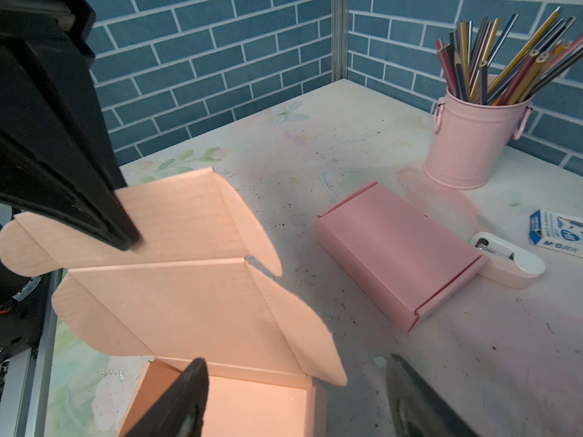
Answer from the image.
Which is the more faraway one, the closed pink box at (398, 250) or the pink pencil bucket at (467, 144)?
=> the pink pencil bucket
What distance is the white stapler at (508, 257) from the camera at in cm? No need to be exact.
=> ~27 centimeters
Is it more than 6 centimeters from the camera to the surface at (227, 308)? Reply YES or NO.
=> YES
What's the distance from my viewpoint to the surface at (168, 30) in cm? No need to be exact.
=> ~52 centimeters
